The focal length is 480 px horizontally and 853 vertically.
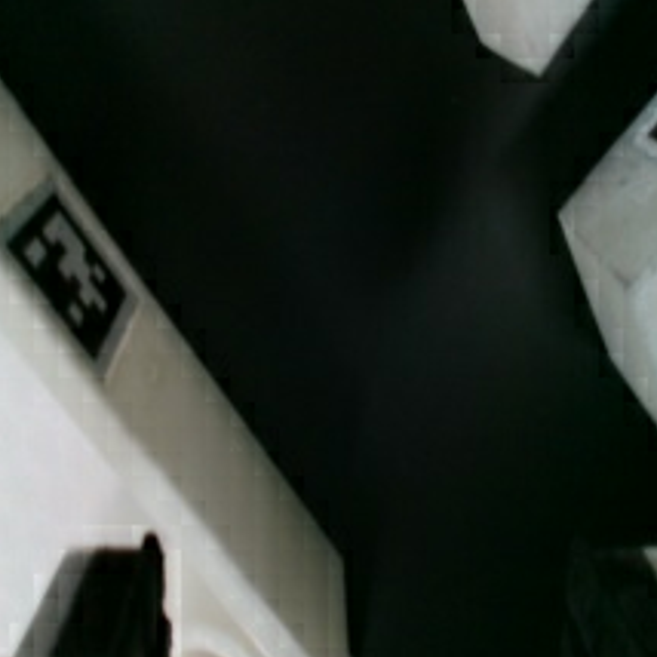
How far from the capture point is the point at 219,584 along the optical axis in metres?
0.114

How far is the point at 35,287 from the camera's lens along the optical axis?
0.100 metres

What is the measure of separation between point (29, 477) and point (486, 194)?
5.05 inches

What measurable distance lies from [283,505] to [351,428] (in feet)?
0.074

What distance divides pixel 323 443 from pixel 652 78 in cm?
9.9

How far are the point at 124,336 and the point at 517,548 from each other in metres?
0.118

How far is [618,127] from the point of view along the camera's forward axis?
0.121m

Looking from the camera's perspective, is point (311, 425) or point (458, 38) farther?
point (311, 425)

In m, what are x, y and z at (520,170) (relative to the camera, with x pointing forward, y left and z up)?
(0.122, -0.048, 0.022)

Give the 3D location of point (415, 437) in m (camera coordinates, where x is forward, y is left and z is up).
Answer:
(0.138, -0.025, -0.018)

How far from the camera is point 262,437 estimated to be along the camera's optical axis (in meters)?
0.136

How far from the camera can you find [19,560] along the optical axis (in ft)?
0.454

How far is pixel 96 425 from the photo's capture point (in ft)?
0.340

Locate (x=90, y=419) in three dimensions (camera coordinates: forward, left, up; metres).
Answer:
(0.103, 0.050, -0.011)

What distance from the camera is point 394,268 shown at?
0.127 metres

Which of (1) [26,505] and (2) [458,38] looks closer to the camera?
(2) [458,38]

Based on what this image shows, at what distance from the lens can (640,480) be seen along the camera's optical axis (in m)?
0.146

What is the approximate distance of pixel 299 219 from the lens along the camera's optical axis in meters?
0.122

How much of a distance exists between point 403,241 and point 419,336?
0.053 ft

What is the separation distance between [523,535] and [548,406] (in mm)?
25
